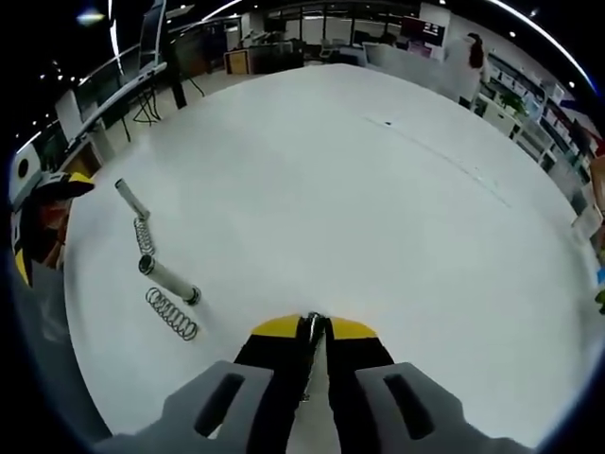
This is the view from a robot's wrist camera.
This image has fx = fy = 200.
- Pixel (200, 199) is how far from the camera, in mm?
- 187 mm.
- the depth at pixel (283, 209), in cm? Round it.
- 18 cm.
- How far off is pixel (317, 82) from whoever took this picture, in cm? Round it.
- 44 cm.
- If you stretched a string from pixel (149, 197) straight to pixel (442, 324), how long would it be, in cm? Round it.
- 34 cm.
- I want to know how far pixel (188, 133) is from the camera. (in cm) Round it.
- 28 cm.
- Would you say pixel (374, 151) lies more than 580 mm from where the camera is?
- Nope.
